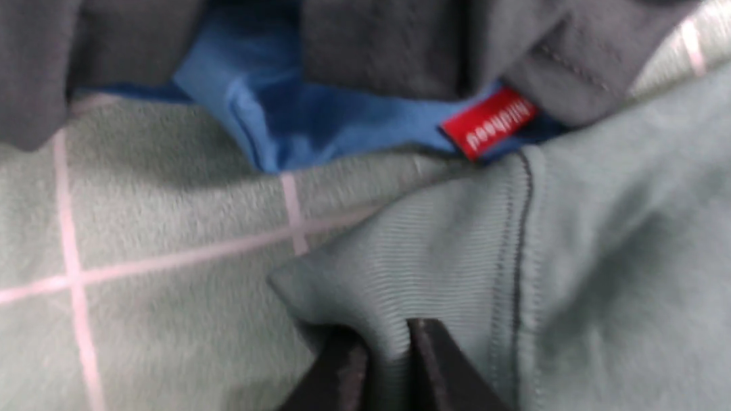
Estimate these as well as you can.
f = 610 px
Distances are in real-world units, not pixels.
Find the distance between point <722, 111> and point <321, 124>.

About 8.7 centimeters

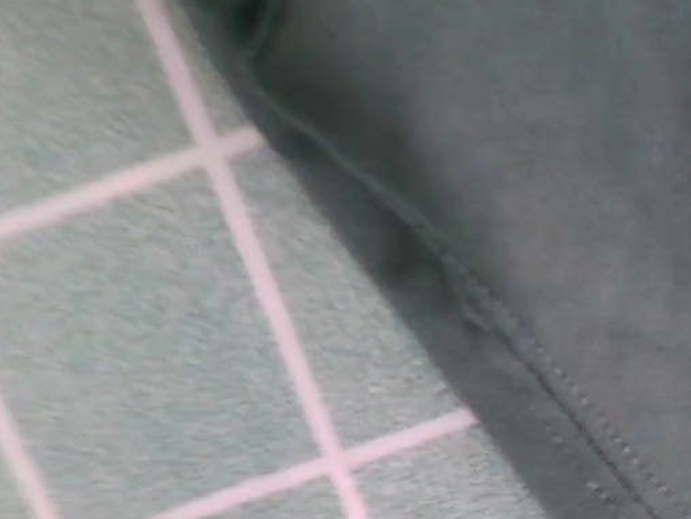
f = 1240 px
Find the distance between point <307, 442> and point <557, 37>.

About 6.5 centimeters

